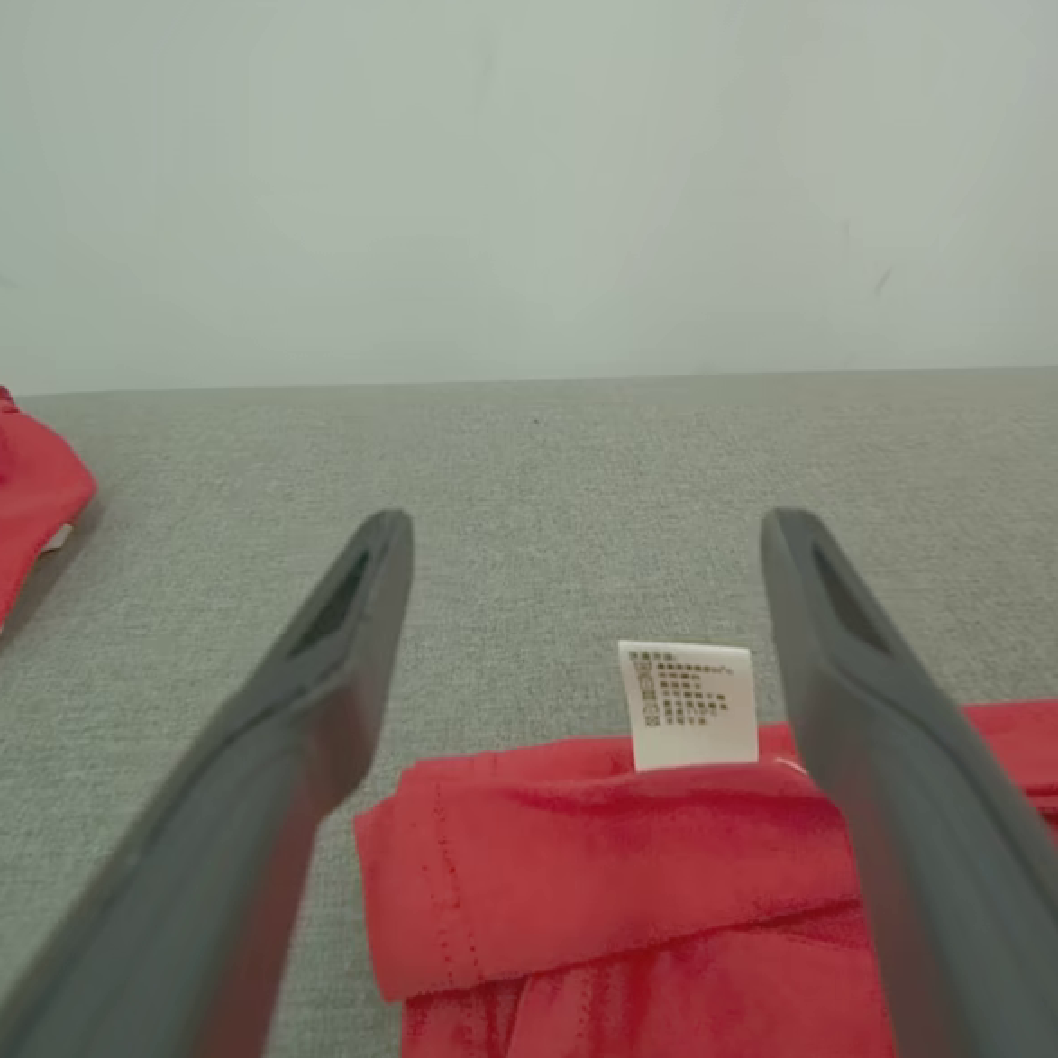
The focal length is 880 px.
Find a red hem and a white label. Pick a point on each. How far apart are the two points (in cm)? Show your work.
Red hem: pixel (539, 891), depth ~ 16.5 cm
White label: pixel (689, 702), depth ~ 17.4 cm
Difference in the image plane ~ 4.4 cm
Depth difference = 17.4 - 16.5 = 0.9 cm
Straight-line distance = sqrt(difference in the image plane**2 + depth difference**2) = sqrt(4.4**2 + 0.9**2) = 4.5 cm
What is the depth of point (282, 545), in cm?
28.7
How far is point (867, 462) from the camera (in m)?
0.337
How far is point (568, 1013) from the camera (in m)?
0.154
